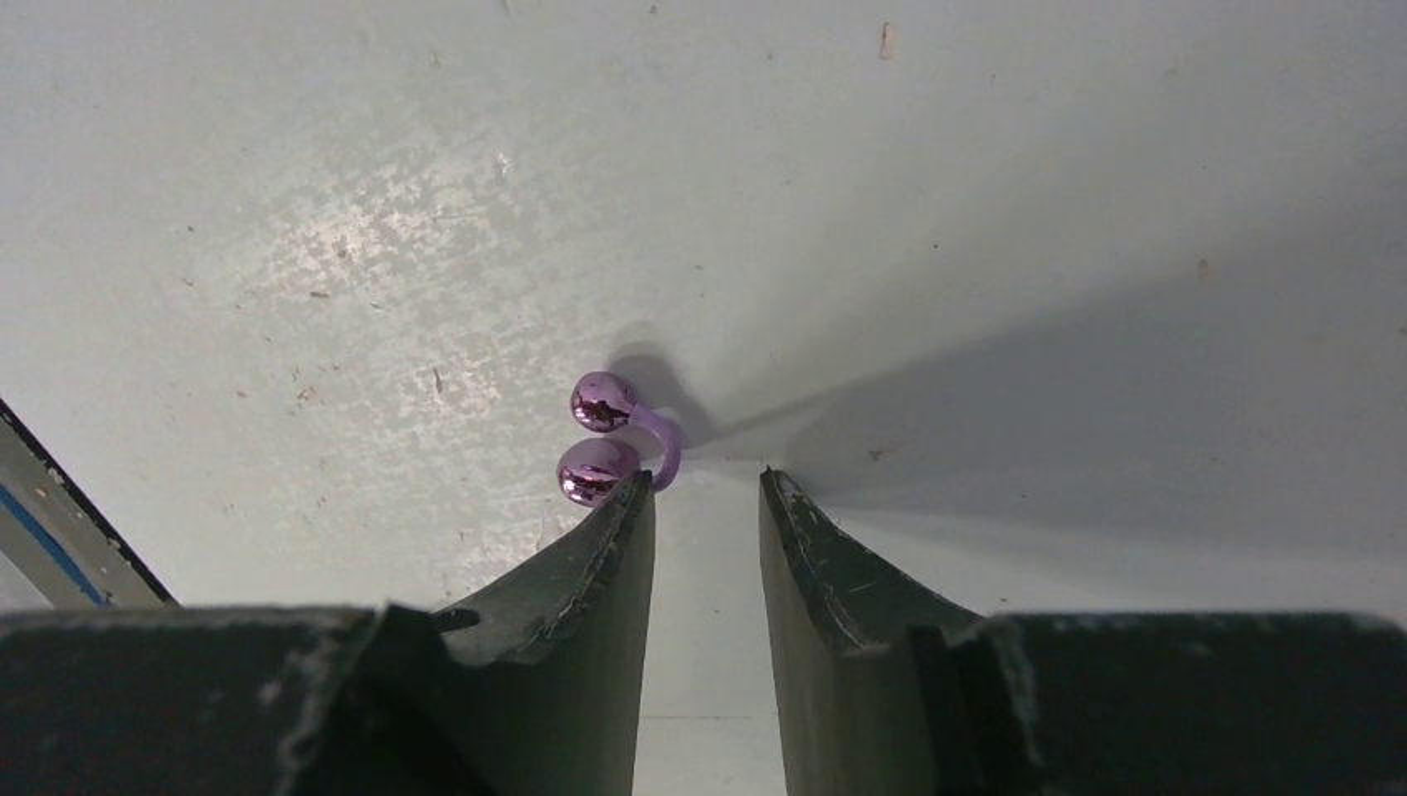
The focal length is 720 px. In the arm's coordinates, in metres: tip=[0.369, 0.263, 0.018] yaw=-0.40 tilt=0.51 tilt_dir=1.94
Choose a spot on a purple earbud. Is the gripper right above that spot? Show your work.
Purple earbud: pixel (598, 463)
Where the gripper would land: (717, 466)
Gap right in the image: about -0.026 m
Gap up in the image: about -0.002 m
Image right, in the arm's axes = (cos(yaw), sin(yaw)) = (cos(-0.40), sin(-0.40)) = (0.921, -0.389)
Image up, in the arm's axes = (-sin(yaw), cos(yaw)) = (0.389, 0.921)
Move = gap right * image right + gap up * image up = -0.026 * (0.921, -0.389) + (-0.002) * (0.389, 0.921) = (-0.025, 0.008) m
New position = tip + move = (0.369, 0.263) + (-0.025, 0.008) = (0.344, 0.271) m
Length of the move = sqrt((-0.025)^2 + 0.008^2) = 0.026 m
Lined up (within 0.02 m)? 0.026 >= 0.02, so no
